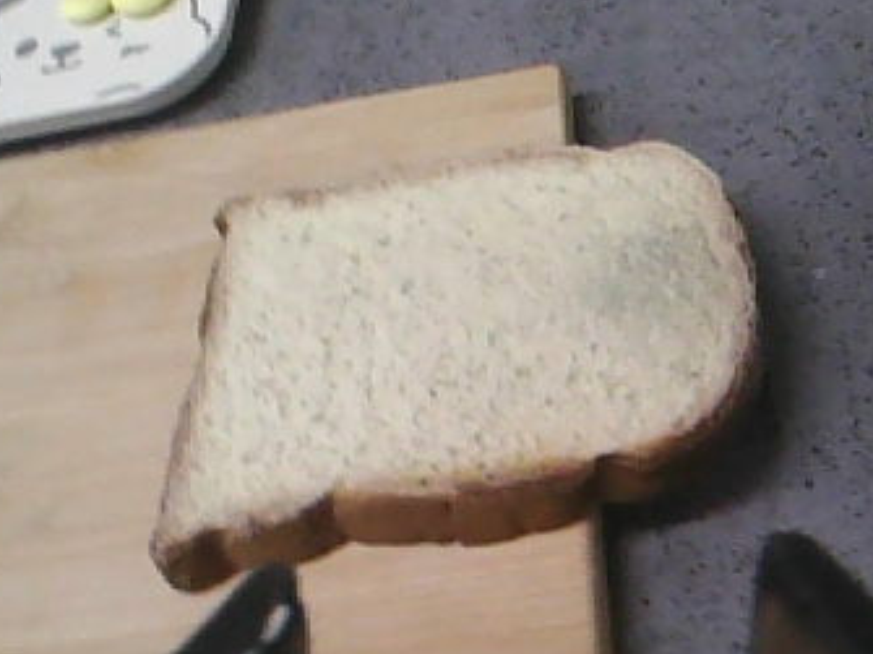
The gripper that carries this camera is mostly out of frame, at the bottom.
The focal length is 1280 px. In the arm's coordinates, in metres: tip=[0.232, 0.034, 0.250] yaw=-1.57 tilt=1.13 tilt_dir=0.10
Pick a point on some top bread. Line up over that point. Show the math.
Top bread: at (467, 353)
Going straight down, the gripper lands: below the image
Gap right in the image ~ -0.042 m
Gap up in the image ~ 0.139 m
Image right, in the arm's axes = (cos(yaw), sin(yaw)) = (cos(-1.57), sin(-1.57)) = (0.001, -1.000)
Image up, in the arm's axes = (-sin(yaw), cos(yaw)) = (1.000, 0.001)
Move = gap right * image right + gap up * image up = -0.042 * (0.001, -1.000) + 0.139 * (1.000, 0.001) = (0.139, 0.042) m
Goal = tip + move = (0.232, 0.034) + (0.139, 0.042) = (0.371, 0.076) m
Distance to move = sqrt(0.139**2 + 0.042**2) = 0.145 m
Lined up already (within 0.02 m)? 0.145 >= 0.02, so no
